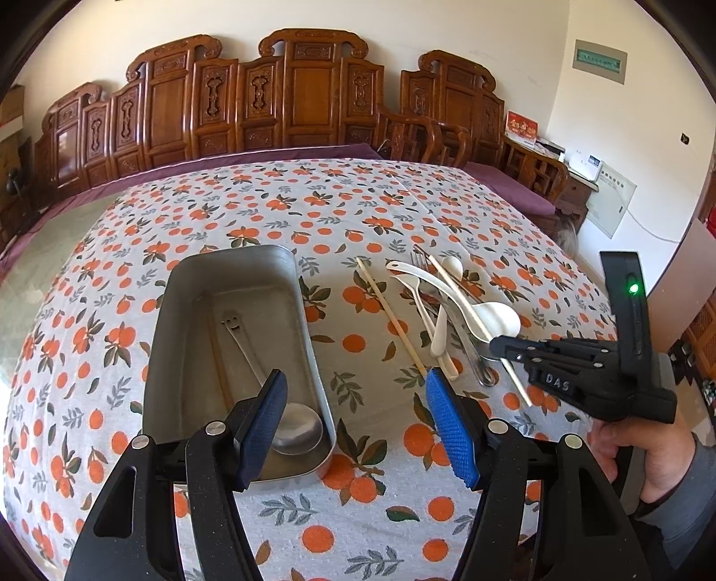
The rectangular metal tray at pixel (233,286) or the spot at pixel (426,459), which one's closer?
spot at pixel (426,459)
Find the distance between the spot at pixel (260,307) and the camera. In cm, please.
26.6
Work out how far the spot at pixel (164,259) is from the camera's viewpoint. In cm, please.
30.8
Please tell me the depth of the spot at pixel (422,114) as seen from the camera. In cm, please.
116.7
